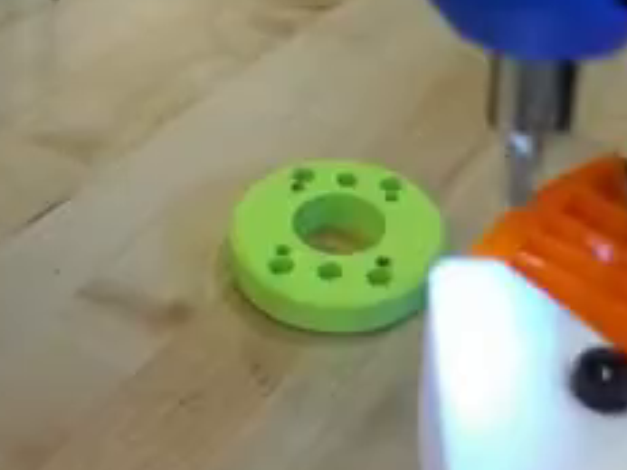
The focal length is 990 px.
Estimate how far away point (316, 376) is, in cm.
36.2
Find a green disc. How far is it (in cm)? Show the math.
Location: (337, 224)
Edge pixels: (232, 247), (443, 247)
Size in the image = 443 - 232 = 211 px
Real size ≈ 8.4 cm
Depth = focal length * real size / size in the image = 990 * 8.4 / 211 = 39.4 cm
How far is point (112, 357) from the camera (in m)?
0.363
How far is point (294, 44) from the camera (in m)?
0.552
